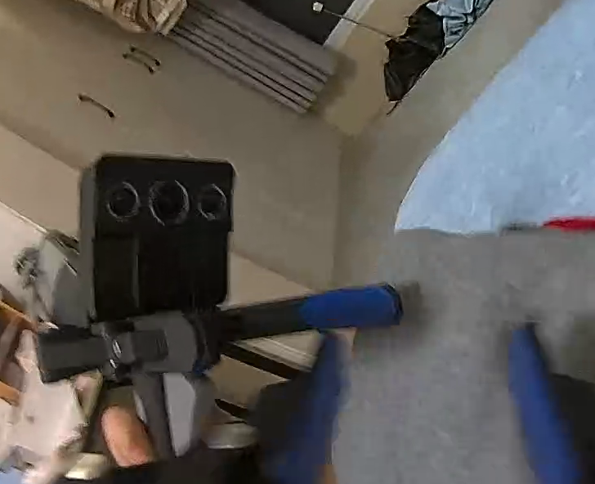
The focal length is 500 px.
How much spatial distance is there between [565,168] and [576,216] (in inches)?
2.34

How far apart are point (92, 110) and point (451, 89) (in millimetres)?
1468

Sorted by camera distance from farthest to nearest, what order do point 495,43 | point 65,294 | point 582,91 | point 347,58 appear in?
point 347,58 → point 495,43 → point 65,294 → point 582,91

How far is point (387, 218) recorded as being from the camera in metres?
1.972

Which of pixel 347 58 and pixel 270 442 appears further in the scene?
pixel 347 58

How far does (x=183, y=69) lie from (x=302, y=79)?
61.2cm

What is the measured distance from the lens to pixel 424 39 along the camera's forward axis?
7.117 ft

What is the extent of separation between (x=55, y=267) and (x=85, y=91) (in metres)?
0.920

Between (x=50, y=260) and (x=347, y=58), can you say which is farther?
(x=347, y=58)

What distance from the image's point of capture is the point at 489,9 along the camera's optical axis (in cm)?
189.3

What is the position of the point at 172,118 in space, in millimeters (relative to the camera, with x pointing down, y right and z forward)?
(-503, -550, 2047)

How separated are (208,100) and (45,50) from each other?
820 mm

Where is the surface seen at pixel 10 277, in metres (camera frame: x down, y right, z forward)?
(0.124, -0.948, 1.436)

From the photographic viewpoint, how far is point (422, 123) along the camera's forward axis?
207.4cm

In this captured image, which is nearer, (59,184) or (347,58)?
(59,184)

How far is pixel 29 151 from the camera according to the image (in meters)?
1.435

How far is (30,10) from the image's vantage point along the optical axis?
1.897m

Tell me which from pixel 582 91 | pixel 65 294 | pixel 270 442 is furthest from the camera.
pixel 65 294

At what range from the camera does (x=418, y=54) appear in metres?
2.231

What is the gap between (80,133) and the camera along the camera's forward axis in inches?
67.16

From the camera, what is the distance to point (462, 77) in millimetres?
1910

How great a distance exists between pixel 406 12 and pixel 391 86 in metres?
0.390

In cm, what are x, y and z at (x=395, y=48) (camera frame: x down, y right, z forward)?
(-95.6, 45.8, 232.0)
